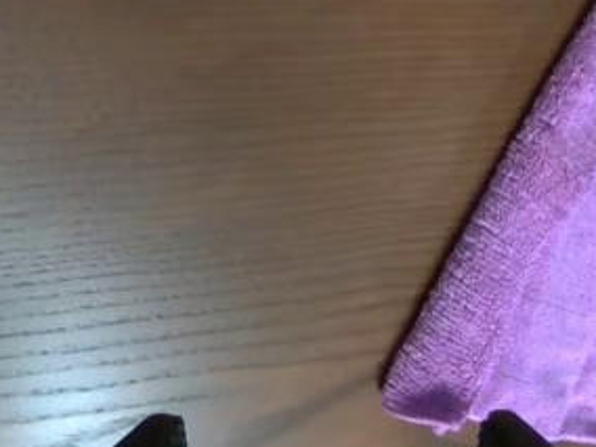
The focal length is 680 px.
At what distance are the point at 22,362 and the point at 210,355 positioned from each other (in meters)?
0.066

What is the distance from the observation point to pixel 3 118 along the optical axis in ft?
0.681

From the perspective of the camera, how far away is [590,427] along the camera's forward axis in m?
0.351

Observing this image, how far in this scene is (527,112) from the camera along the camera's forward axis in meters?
0.277

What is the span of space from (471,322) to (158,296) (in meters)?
0.131

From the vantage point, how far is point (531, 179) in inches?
10.88

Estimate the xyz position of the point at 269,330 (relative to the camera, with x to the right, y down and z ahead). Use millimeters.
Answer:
(-11, 41, 266)

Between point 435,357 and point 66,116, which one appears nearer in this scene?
point 66,116

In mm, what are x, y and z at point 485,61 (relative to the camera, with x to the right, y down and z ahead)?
(73, -63, 262)

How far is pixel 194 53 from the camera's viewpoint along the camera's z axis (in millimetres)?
221

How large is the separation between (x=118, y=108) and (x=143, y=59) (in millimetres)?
17

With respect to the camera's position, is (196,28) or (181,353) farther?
(181,353)

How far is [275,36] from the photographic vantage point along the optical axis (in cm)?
22.9

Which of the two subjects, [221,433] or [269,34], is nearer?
[269,34]

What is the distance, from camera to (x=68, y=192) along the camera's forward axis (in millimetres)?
222

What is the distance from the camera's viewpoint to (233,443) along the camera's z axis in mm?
277

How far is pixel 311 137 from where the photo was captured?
0.806ft

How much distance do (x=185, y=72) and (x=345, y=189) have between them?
0.075m

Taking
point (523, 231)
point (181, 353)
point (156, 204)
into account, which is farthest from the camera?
point (523, 231)

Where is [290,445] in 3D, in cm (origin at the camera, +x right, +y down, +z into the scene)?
(-0.3, 9.3, 28.8)

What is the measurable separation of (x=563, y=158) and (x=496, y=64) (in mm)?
50

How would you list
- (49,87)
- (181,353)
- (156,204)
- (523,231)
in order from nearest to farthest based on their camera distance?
(49,87) → (156,204) → (181,353) → (523,231)

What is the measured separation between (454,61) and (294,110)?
0.067 meters
